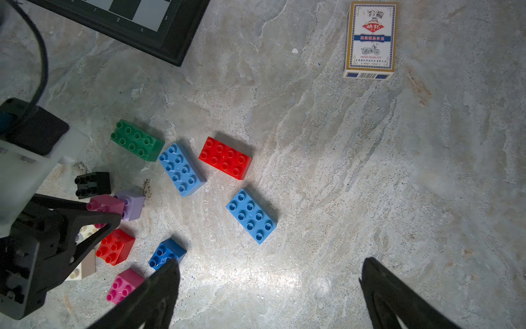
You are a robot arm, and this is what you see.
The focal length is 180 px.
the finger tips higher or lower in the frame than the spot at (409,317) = Higher
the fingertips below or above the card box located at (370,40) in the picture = Below
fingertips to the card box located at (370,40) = Right 12.7 cm / up 11.2 cm / forward 21.1 cm
